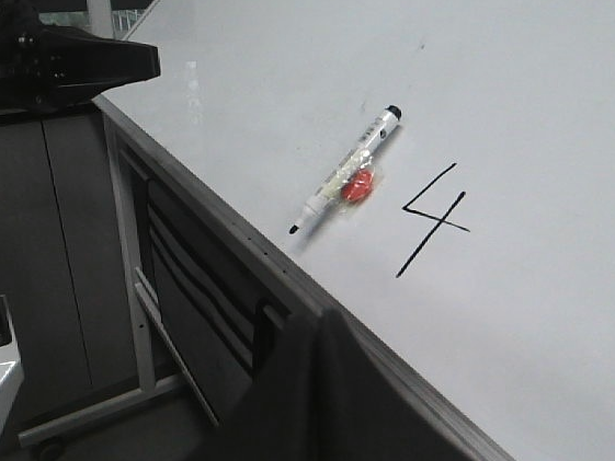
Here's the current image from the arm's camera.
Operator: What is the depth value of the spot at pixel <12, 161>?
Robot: 1022 mm.
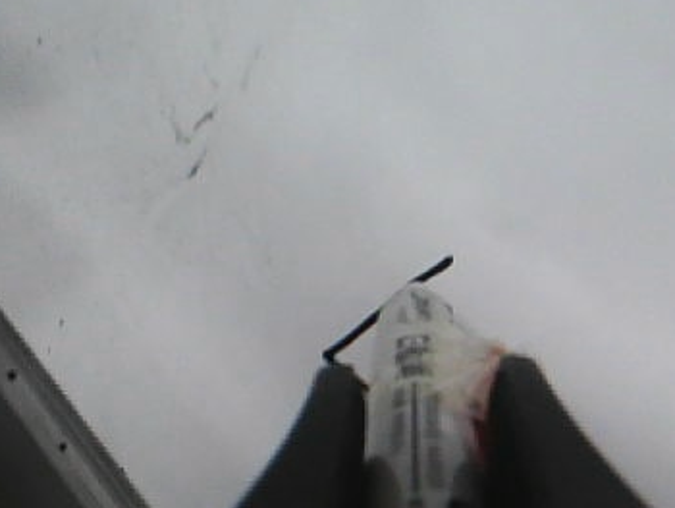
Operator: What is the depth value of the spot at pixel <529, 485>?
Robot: 85 mm.
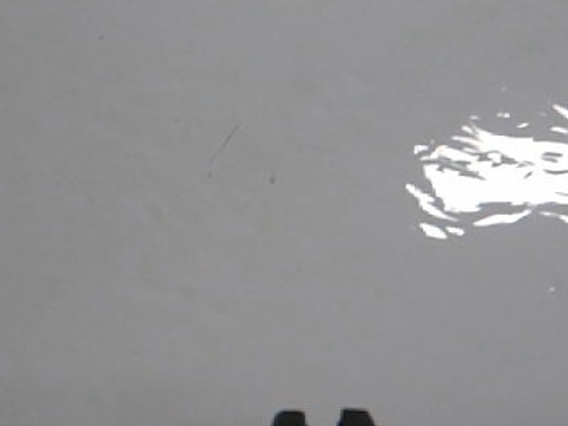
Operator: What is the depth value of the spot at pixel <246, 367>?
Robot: 222 mm.
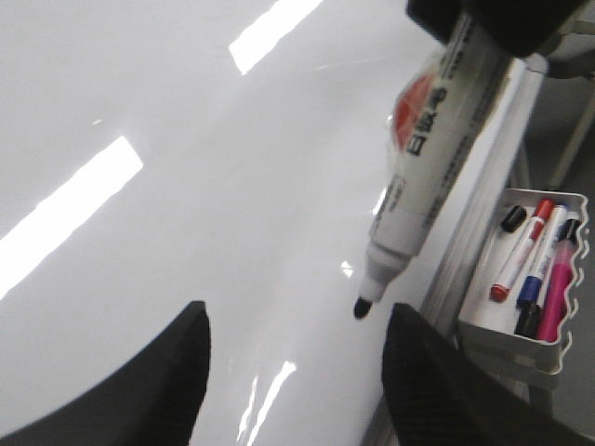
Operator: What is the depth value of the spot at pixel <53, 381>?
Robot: 188 mm.
